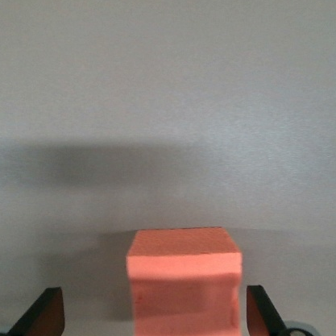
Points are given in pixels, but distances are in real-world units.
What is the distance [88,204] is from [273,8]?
0.19 metres

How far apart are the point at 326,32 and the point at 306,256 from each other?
15.7 centimetres

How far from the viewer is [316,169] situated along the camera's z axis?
0.712ft

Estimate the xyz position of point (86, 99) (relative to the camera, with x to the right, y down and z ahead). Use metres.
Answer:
(-0.056, -0.047, 0.218)

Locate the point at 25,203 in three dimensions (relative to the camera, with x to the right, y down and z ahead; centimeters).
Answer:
(-10.1, 2.5, 22.1)

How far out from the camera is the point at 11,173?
8.69 inches

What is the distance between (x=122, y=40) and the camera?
0.708 feet

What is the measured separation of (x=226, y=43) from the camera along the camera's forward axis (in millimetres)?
215

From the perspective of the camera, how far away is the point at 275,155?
21.7 centimetres

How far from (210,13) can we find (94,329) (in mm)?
238

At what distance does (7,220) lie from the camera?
22.2 cm

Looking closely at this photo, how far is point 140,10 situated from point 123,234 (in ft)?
0.51

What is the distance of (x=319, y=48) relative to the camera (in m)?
0.21

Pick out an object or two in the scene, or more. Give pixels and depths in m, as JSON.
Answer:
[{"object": "orange block", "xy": [184, 298], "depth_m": 0.160}]

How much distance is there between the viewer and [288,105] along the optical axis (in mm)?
216
